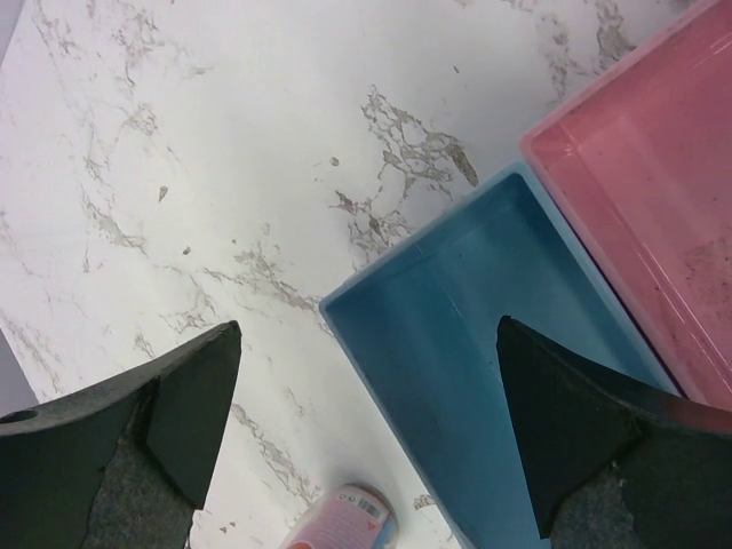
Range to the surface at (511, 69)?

162 mm.

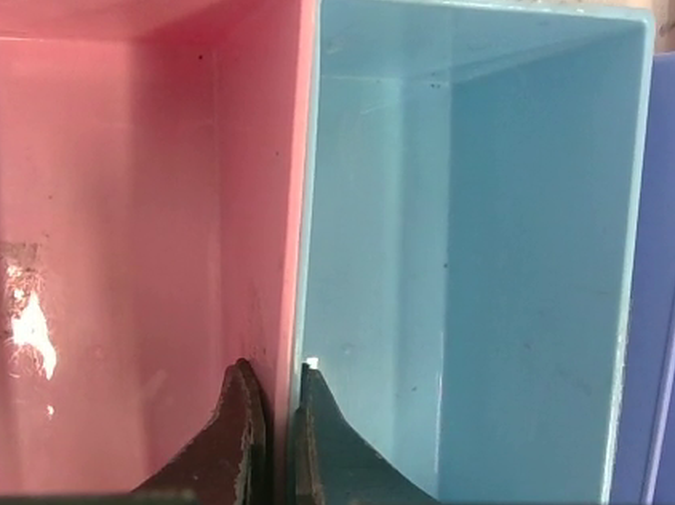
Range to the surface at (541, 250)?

166 mm.

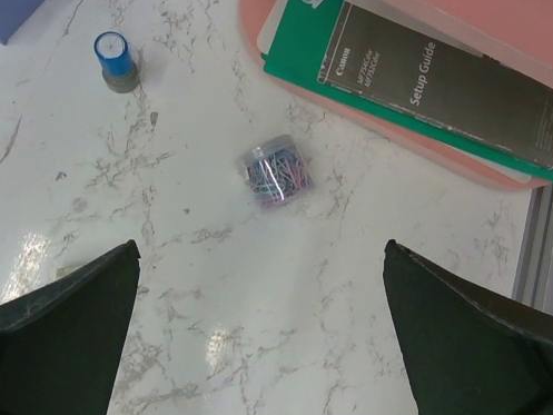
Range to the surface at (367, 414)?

410 mm.

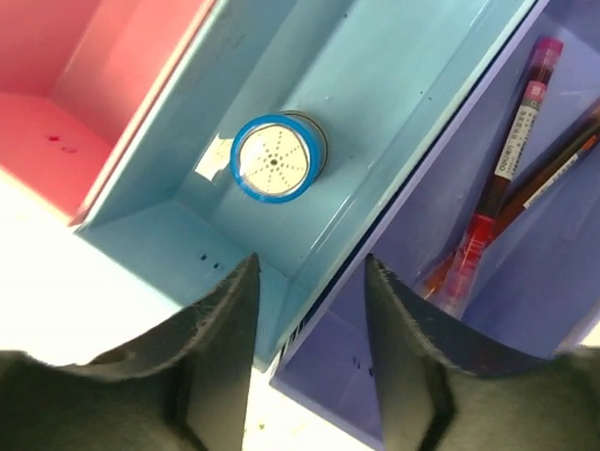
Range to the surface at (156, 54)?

203 mm.

